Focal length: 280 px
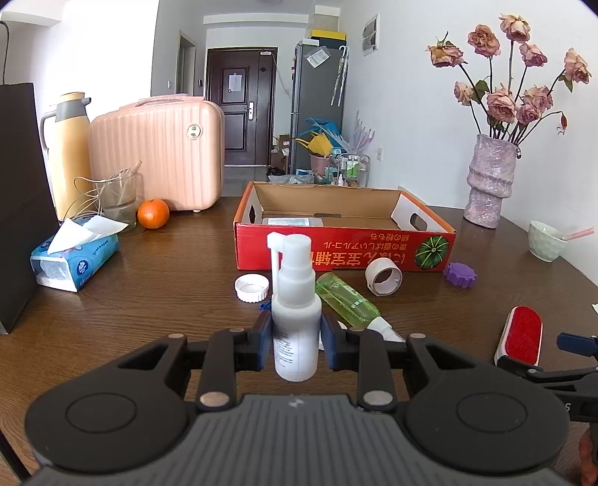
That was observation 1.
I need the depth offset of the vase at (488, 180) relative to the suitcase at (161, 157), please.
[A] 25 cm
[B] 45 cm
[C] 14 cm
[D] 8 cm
D
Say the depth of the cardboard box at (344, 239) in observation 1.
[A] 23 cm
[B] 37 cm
B
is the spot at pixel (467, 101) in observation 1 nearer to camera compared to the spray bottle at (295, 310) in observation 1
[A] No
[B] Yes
A
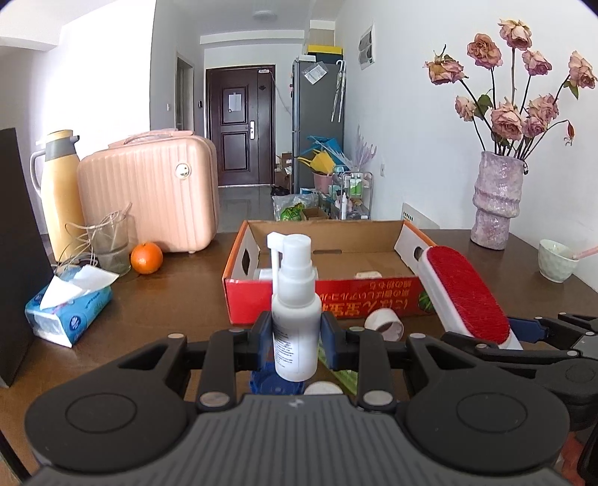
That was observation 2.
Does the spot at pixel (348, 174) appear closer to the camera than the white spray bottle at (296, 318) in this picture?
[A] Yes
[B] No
B
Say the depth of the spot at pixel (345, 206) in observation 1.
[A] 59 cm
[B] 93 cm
A
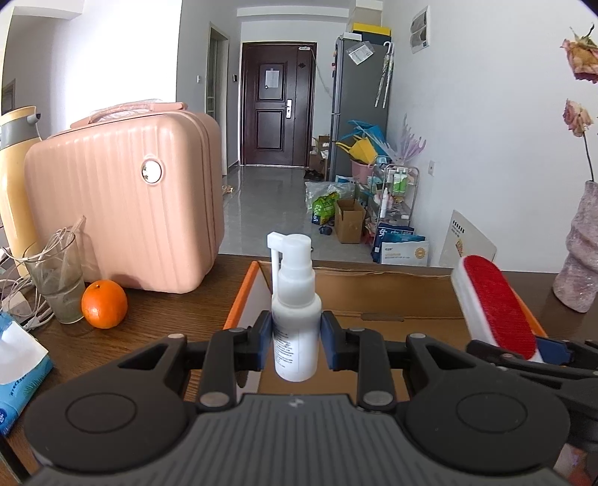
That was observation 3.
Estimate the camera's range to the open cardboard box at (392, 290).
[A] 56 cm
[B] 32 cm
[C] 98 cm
B
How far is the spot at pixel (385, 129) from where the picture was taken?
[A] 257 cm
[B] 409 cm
A
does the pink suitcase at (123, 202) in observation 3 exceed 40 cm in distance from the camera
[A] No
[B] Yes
A
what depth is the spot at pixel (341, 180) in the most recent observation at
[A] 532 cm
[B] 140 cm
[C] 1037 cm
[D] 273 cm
D
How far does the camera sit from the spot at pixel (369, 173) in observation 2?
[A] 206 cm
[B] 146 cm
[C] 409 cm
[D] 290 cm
A
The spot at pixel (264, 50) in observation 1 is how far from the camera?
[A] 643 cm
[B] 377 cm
B
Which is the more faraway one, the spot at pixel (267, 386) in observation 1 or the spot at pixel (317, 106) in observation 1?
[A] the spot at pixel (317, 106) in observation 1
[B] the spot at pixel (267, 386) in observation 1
A
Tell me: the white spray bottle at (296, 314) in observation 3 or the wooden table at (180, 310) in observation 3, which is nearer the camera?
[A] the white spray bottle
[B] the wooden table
A
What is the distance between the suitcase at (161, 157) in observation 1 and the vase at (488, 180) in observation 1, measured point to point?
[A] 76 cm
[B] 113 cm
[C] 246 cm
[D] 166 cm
A
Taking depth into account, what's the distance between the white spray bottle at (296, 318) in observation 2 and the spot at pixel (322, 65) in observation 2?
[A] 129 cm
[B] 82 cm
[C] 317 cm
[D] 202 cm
C
